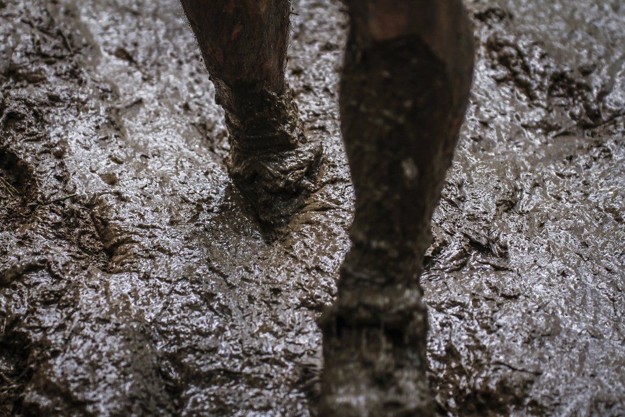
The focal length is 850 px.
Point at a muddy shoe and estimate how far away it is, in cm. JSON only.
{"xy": [268, 149], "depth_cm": 98.9}
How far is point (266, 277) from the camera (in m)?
0.909
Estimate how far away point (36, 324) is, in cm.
86.5
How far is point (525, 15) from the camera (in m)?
1.249
